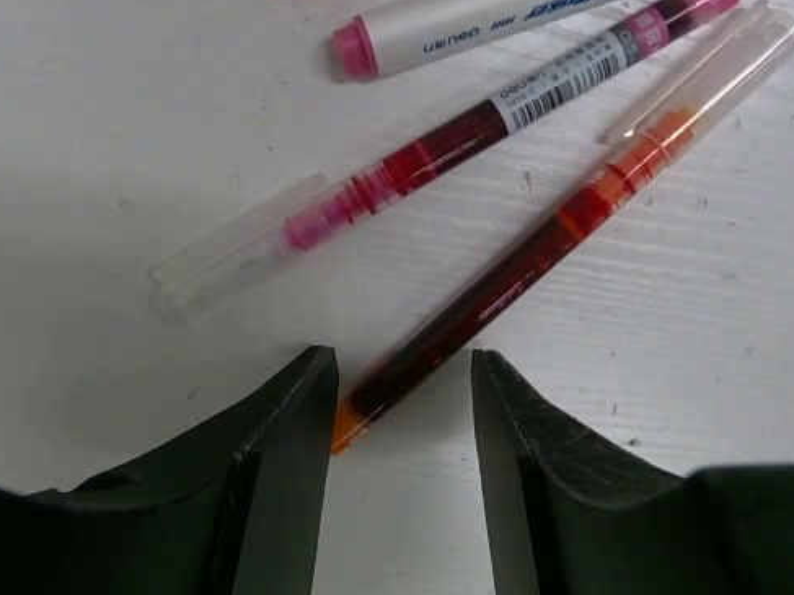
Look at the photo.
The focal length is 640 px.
Query: what's the side-to-side gap from the fingers to the barcode label @ (594,62)
I need it in inches. Return JSON. Use signs: + is right.
Result: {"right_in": 1.7}
Query: Along the gripper's pointing direction, how far is the fingertip plane from the marker @ (401,36)? I need it in inches. Return JSON.
Result: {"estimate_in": 1.8}
Query: Report the distance the barcode label @ (594,62) lies ahead of the fingertips along the gripper's heading. I need it in inches. Return JSON.
Result: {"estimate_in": 1.8}
